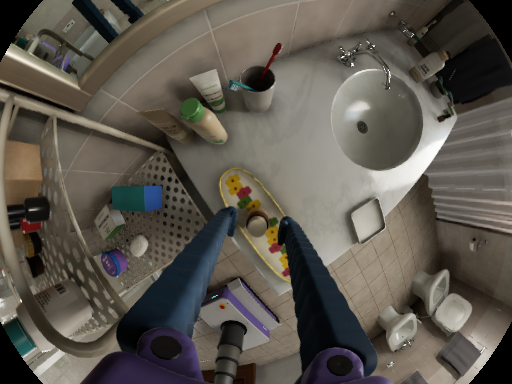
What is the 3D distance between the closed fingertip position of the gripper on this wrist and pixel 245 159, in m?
0.169

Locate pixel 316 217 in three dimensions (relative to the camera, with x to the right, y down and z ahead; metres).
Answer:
(0.146, 0.062, 0.397)

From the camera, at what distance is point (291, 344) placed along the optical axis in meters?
1.224

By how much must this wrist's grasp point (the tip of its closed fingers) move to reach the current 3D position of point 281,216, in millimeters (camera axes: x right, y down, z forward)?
(56, -2, 96)

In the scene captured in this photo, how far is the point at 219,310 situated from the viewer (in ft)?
3.200

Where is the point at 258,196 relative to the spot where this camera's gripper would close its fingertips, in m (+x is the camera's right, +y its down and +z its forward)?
(0.003, -0.048, 0.096)

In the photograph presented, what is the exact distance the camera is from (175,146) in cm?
39.9

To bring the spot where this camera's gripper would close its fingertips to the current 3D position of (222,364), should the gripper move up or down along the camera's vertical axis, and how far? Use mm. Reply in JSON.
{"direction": "down", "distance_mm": 899}

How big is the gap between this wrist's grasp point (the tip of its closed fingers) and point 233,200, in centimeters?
11.8

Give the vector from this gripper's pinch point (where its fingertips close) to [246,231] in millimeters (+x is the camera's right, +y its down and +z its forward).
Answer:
(-25, 34, 99)

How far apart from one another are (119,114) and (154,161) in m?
0.191

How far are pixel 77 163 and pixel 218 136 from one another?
1.079 ft

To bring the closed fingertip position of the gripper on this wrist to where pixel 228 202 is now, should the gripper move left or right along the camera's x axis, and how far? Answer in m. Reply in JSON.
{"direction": "left", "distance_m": 0.066}

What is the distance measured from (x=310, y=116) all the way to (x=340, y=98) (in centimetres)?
21.6

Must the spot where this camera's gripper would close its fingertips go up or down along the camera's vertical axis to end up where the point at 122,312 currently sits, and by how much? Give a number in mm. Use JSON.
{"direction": "down", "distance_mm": 50}

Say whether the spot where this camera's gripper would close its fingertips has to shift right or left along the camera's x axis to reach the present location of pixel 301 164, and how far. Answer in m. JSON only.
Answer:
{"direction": "right", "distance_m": 0.104}

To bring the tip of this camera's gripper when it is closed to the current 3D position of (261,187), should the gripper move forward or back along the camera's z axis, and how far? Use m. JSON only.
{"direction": "forward", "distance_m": 0.095}

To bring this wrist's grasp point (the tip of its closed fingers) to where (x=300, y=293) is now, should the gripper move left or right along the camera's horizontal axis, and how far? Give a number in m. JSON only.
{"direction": "right", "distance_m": 0.027}

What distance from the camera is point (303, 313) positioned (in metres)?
0.081

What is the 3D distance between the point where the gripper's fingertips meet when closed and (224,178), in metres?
0.152
